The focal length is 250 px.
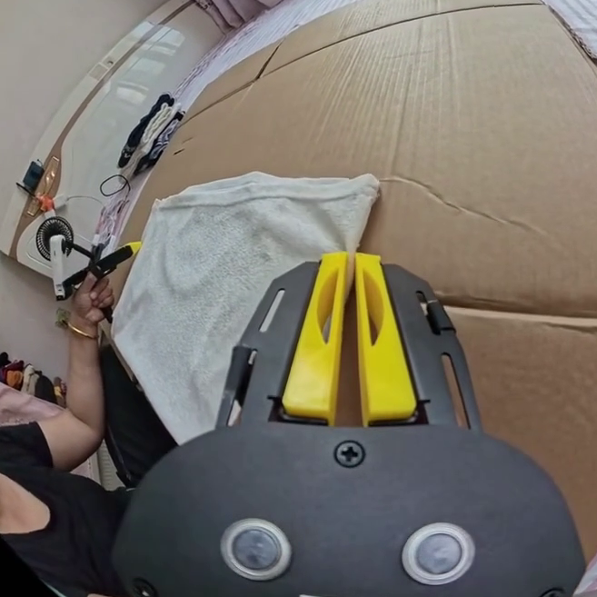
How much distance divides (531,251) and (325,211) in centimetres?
43.5

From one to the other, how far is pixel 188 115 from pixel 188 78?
1.986 meters

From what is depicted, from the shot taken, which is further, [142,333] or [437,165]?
[142,333]

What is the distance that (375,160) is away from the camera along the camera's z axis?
522mm

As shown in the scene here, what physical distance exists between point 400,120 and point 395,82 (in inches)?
8.05

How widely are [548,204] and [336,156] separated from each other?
527 millimetres

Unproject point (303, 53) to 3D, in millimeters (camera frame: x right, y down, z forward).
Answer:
(-44, -1347, 983)

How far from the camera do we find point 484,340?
1.041ft

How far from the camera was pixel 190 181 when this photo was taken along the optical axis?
4.042ft

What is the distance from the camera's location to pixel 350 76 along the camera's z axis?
679 millimetres

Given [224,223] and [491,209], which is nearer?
[491,209]

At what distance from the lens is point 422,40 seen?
1.677 ft

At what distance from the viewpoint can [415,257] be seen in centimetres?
41.5

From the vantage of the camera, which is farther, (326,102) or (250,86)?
(250,86)

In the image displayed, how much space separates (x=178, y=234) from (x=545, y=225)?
1.227 m

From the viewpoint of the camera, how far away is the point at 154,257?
1.161 meters

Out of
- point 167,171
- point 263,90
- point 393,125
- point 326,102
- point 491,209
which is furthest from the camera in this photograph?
point 167,171

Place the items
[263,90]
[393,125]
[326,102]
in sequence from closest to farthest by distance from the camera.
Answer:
[393,125] → [326,102] → [263,90]

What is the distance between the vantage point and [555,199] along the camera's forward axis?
0.254 m

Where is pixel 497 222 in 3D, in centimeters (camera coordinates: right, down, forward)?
(33.8, -12.4, 32.5)

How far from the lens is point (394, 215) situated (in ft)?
1.503

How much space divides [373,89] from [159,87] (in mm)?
4131

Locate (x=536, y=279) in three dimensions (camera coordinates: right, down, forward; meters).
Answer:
(0.364, -0.017, 0.273)
